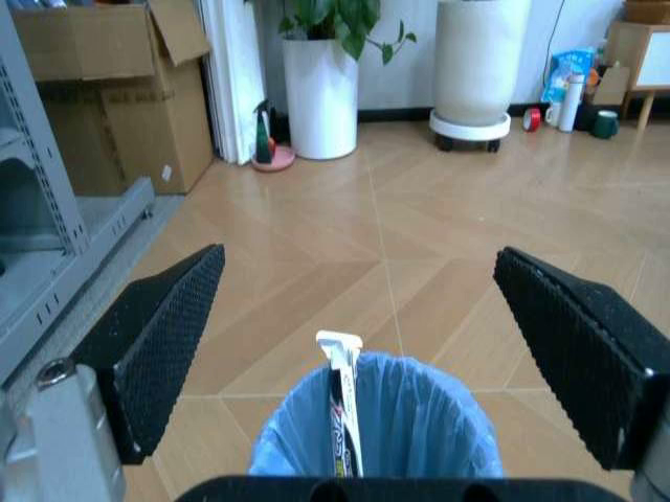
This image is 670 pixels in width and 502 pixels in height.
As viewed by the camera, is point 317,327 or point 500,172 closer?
point 317,327

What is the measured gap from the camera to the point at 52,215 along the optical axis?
0.93 metres

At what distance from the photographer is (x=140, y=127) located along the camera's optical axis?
1.33 metres

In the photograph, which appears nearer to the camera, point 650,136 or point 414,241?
point 414,241

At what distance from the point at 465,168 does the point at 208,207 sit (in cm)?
112.9

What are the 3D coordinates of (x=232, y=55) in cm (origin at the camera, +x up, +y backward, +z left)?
(65.5, -149.8, 43.7)

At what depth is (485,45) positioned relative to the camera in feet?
4.81

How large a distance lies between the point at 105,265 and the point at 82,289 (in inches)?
4.01

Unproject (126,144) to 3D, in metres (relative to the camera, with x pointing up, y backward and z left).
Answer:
(0.328, -1.362, 0.830)

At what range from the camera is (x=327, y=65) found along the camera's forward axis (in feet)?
4.94

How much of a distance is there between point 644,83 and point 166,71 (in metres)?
2.25

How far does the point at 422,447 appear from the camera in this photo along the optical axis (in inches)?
17.09

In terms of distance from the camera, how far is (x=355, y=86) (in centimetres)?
163.8

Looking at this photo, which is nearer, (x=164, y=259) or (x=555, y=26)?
(x=164, y=259)

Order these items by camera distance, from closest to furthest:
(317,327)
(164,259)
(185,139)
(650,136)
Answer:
(317,327) < (164,259) < (185,139) < (650,136)

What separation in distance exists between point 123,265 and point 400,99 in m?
1.64

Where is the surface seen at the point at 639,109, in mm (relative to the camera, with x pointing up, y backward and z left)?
(626, -1955, -1790)

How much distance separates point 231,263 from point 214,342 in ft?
0.89

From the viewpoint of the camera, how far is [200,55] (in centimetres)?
154.5

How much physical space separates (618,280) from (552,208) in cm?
35.8

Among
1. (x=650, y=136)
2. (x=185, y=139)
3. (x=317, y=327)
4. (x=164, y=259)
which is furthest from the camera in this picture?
(x=650, y=136)

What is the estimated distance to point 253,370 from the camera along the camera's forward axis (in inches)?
30.48

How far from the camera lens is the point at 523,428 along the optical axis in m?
0.65
